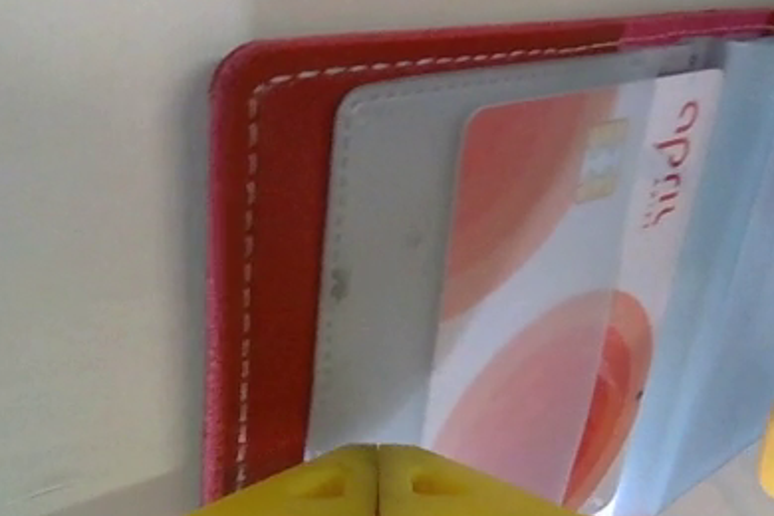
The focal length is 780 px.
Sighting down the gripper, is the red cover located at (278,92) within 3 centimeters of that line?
No
